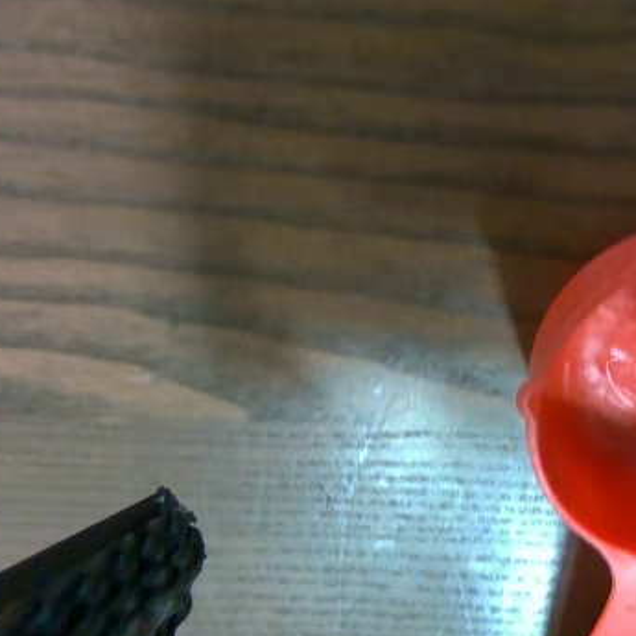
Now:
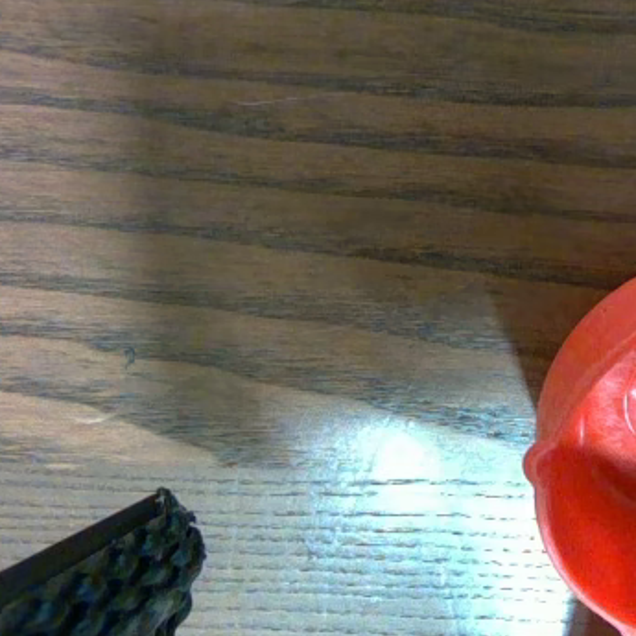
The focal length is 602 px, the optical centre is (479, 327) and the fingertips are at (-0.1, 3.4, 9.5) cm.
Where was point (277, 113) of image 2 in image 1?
[307, 111]
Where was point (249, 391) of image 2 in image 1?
[278, 353]
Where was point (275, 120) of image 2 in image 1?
[306, 117]
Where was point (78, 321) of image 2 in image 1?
[130, 291]
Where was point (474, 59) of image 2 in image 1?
[476, 65]
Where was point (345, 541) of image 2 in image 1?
[361, 487]
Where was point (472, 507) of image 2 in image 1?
[473, 456]
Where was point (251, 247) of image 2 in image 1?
[283, 226]
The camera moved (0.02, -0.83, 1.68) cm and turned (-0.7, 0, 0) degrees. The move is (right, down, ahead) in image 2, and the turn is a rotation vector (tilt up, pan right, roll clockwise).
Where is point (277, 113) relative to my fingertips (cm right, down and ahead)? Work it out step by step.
Same point in image 1: (307, 111)
Lens distortion: small
Corrected for the turn = (307, 111) rotated by (0.7, 0, 0) degrees = (306, 103)
Parallax in x = 306 - 277 = 29 px
Pixels from centre = 306 - 479 = -173 px
Depth = (focal length * move right - pixels from centre * move ahead) / parallax = (602 * 0.02 - (-173) * 1.68) / 29 = (12.04 - (-290.64)) / 29 = 302.68 / 29 = 10.4 cm
Right of the camera = (x - centre x) * depth / focal length = (277 - 479) * 10.4 / 602 = -3.5 cm
Down from the camera = (y - centre y) * depth / focal length = (113 - 327) * 10.4 / 602 = -3.7 cm
Offset = (right, down, depth) - fingertips = (-3.5, -3.7, 10.4) - (-0.1, 3.4, 9.5) = (-3.4, -7.1, 0.9) cm
Between the fingers? no
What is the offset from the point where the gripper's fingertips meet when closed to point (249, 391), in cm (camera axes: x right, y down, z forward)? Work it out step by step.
Same point in image 1: (278, 353)
Lens distortion: small
Corrected for the turn = (278, 353) rotated by (0.7, 0, 0) degrees = (278, 346)
Parallax in y = 346 - 391 = -45 px
Pixels from centre = 346 - 327 = 19 px
Depth = (focal length * move down - pixels from centre * move ahead) / parallax = (602 * (-0.83) - 19 * 1.68) / (-45) = (-499.66 - 31.92) / (-45) = -531.58 / (-45) = 11.8 cm
Right of the camera = (x - centre x) * depth / focal length = (249 - 479) * 11.8 / 602 = -4.5 cm
Down from the camera = (y - centre y) * depth / focal length = (391 - 327) * 11.8 / 602 = 1.3 cm
Offset = (right, down, depth) - fingertips = (-4.5, 1.3, 11.8) - (-0.1, 3.4, 9.5) = (-4.4, -2.1, 2.3) cm
Between the fingers? no
